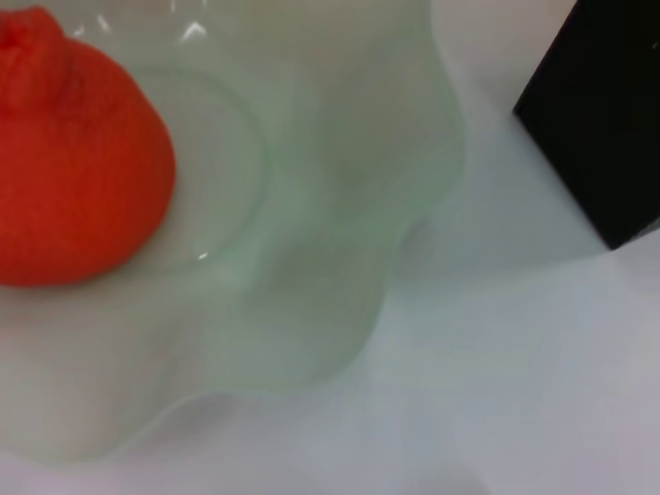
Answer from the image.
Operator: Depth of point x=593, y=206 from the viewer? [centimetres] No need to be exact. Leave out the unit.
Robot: 25
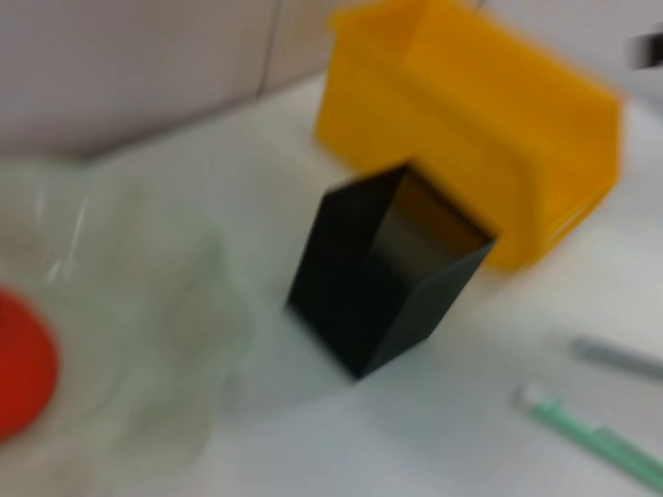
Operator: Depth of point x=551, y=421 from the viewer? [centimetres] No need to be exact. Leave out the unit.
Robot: 42
